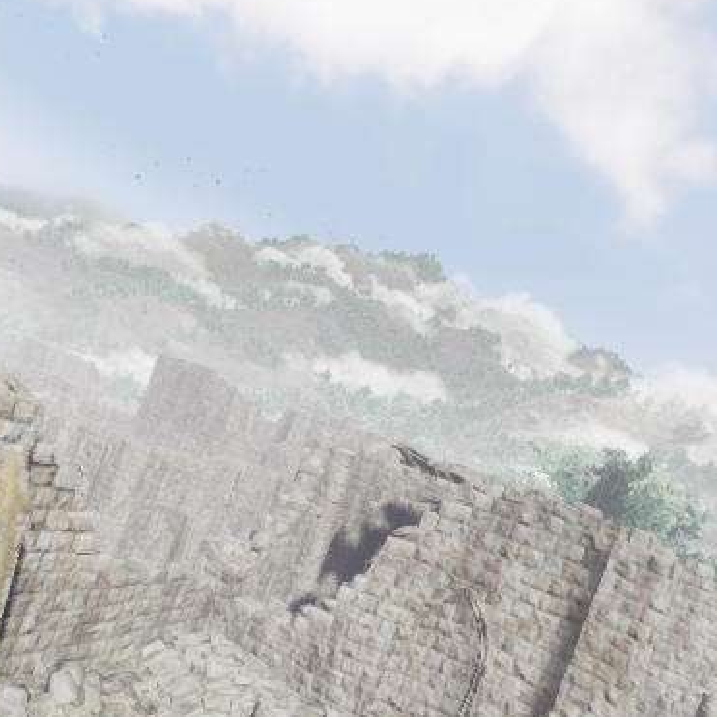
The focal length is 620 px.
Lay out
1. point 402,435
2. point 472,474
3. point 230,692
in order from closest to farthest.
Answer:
1. point 230,692
2. point 472,474
3. point 402,435

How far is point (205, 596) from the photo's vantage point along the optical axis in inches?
644

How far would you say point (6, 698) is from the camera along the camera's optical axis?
9268 mm

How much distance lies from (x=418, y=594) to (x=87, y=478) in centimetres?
1707

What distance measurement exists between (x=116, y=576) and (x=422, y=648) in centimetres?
772

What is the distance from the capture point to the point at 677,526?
37.0 m

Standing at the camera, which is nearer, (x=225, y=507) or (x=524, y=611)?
(x=524, y=611)

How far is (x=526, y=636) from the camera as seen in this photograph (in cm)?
1460

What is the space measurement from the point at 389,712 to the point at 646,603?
6431mm

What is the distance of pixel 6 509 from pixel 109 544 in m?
18.2

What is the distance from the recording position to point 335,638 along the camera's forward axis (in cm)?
1575

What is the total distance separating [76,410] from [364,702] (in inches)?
1363

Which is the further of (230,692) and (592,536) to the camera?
(592,536)

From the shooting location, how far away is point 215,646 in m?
14.5

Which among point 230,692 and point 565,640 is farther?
point 565,640

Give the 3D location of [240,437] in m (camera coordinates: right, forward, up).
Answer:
(-9.37, 47.24, -6.41)

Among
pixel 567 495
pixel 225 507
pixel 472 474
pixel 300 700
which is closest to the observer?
pixel 300 700

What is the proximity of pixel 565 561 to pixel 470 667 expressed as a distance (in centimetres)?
338

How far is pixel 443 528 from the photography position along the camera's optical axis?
15.8 metres

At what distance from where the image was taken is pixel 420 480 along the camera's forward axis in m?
26.4

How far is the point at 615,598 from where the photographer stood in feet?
46.0

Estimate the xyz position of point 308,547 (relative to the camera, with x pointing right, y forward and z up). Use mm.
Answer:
(-1809, 21029, -6671)

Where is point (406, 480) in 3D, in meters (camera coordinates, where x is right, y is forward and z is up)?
(1.89, 26.58, -5.31)
